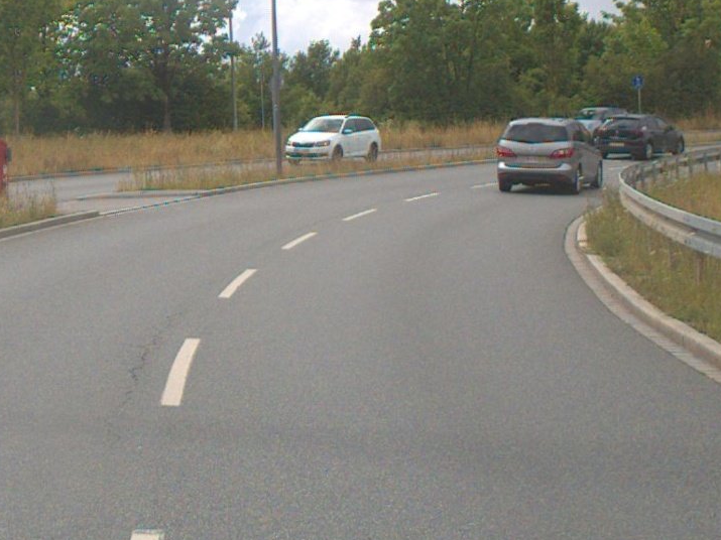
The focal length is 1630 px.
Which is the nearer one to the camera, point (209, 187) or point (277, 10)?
point (209, 187)

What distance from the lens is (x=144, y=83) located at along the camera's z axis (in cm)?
6744

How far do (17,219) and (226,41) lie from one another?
4884 cm

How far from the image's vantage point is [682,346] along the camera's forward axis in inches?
510

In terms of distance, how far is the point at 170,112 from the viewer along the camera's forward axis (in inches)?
2746

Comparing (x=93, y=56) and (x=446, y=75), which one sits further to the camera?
(x=446, y=75)

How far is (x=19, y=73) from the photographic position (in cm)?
5918

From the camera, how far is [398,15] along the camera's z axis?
73.6 m

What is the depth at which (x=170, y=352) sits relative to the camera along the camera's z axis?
11343mm

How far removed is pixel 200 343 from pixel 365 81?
67.7 m

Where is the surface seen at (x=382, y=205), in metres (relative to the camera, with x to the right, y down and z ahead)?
(0.41, -1.17, 30.98)

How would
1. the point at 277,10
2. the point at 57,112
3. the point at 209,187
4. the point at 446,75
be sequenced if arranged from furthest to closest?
1. the point at 446,75
2. the point at 57,112
3. the point at 277,10
4. the point at 209,187

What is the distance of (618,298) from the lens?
53.7 ft

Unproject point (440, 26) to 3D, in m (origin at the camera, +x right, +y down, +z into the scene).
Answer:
(3.58, -10.43, 73.69)

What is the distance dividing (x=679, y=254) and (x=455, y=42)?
202 feet

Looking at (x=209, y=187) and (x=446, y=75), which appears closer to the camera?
(x=209, y=187)

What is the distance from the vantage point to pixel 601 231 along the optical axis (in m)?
22.4

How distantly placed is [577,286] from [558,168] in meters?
18.7

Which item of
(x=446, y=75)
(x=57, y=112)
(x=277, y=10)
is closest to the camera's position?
(x=277, y=10)

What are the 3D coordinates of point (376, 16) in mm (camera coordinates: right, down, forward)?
(803, -11531, 78024)

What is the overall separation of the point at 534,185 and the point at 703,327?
25.9 metres

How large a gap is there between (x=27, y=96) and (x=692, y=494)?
67215mm

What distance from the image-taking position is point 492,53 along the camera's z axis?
76830 millimetres
